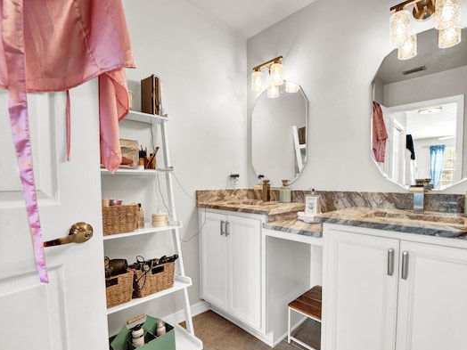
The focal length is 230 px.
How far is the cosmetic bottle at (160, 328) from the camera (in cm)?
151.5
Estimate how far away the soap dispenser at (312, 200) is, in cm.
179.5
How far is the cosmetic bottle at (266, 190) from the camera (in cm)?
238.9
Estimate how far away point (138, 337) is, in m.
1.435
